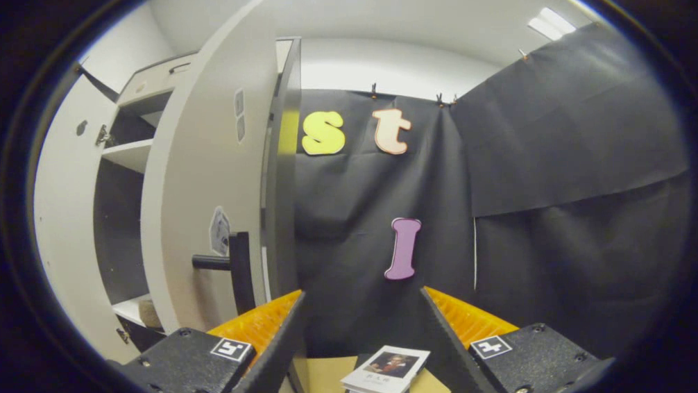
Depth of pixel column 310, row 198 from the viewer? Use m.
Looks like 0.942m.
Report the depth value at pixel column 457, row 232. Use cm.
Looks like 92.6cm.
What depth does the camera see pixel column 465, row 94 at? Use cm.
About 98.2cm from the camera.
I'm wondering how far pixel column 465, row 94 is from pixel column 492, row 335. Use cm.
Roughly 129.2cm.
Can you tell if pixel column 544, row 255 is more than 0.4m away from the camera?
Yes
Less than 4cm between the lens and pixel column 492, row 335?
No
